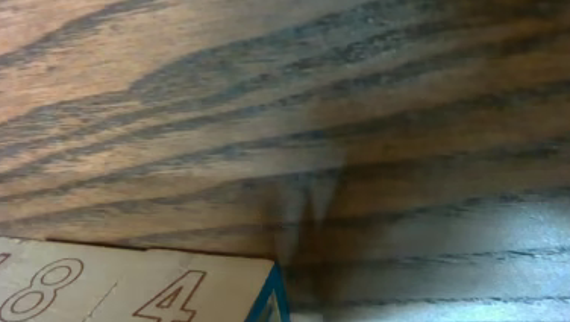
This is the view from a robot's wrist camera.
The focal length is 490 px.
Between the surface at [156, 287] and the surface at [399, 128], the one closer to the camera is the surface at [399, 128].
The surface at [182, 313] appears at a camera distance of 8.7 centimetres.
In this photo, of the surface at [8, 176] and the surface at [566, 18], the more distant one is the surface at [8, 176].
The surface at [159, 91] sits 8.7 centimetres from the camera.
The surface at [206, 319] is at a depth of 8.5 centimetres.
